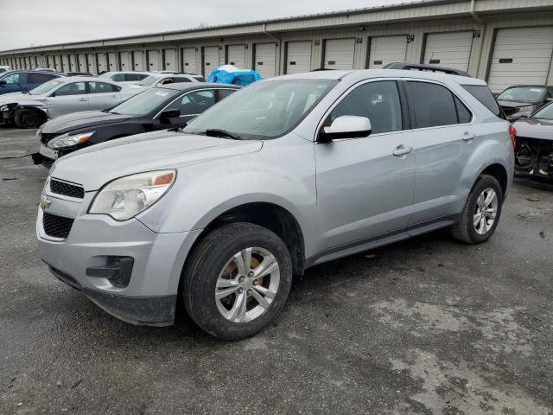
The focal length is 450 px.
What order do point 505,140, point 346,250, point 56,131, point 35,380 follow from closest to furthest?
point 35,380 → point 346,250 → point 505,140 → point 56,131

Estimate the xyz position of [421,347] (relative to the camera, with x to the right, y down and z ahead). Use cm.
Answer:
(93, 90, 292)

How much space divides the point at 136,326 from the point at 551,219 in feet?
18.1

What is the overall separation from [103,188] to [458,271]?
125 inches

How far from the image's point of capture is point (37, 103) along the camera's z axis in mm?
13164

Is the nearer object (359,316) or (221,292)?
(221,292)

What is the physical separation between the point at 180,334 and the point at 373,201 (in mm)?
1727

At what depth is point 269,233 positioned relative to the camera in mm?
2924

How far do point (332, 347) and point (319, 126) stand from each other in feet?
4.96

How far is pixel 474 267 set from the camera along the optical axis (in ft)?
14.0

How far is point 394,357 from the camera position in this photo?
279cm

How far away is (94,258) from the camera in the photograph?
8.36ft

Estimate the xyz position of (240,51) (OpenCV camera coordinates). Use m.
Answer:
(-2.15, -9.34, 27.20)

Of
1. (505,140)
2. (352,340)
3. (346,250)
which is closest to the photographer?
(352,340)

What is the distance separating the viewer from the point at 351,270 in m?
4.12

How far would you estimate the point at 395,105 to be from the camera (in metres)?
3.83

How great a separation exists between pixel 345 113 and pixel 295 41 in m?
21.6

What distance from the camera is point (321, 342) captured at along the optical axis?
9.64 ft

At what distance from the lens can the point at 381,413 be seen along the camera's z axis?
7.54 feet

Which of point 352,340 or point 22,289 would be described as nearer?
point 352,340

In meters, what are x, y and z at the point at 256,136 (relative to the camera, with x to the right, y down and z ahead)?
(-0.15, -0.51, 3.25)

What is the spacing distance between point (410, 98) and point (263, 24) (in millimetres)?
21891
